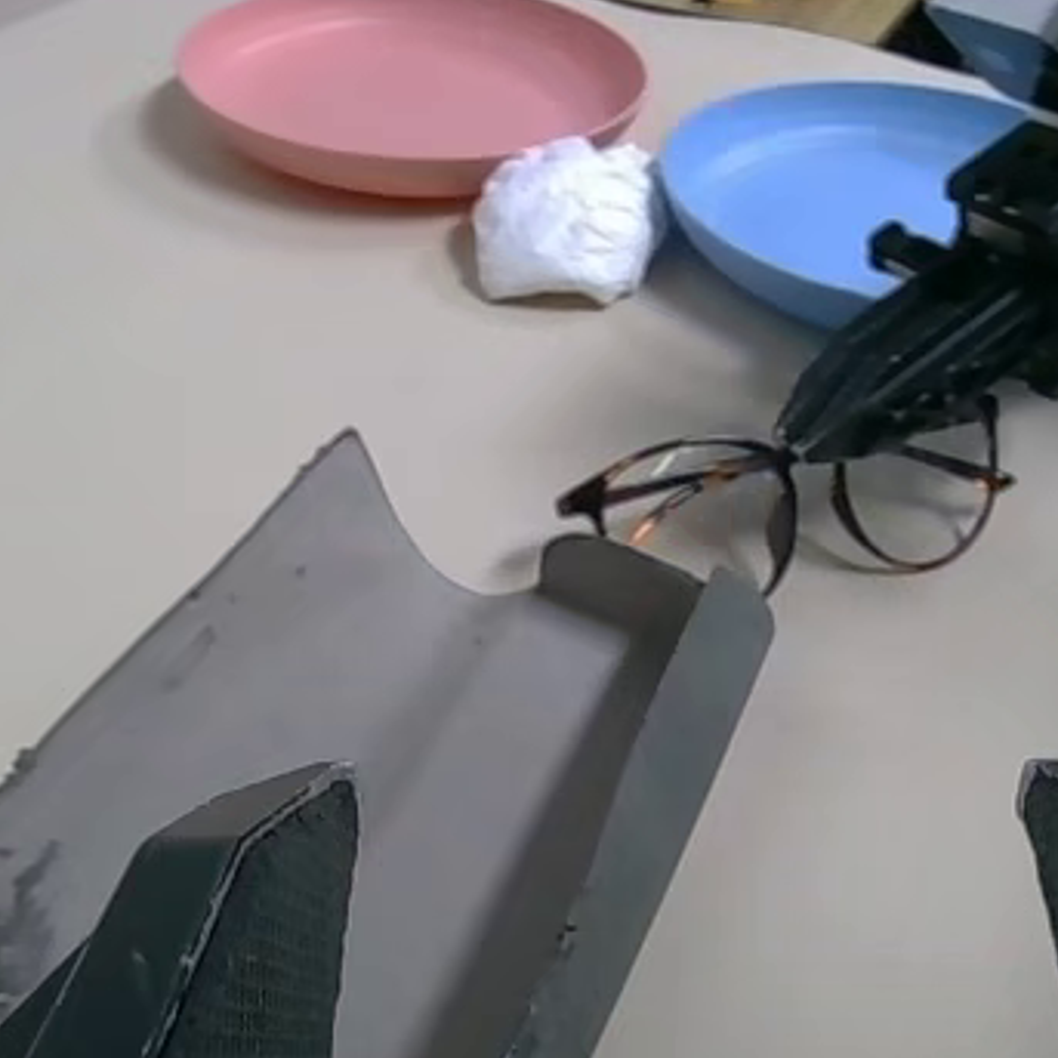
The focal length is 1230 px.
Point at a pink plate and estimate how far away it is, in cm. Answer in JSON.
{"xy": [427, 53], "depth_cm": 57.0}
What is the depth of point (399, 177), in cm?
44.9
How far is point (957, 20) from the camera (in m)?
0.290
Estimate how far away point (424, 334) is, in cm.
40.6
